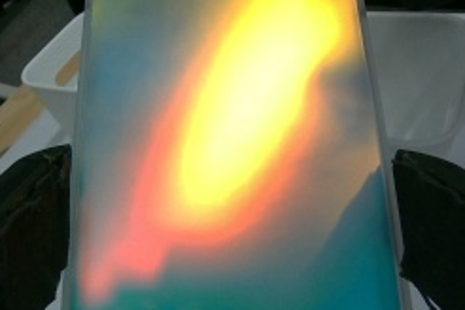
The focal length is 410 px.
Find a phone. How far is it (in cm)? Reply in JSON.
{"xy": [233, 286], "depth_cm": 8.4}
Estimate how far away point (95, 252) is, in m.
0.083
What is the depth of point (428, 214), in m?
0.076
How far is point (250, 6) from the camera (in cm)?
10.0
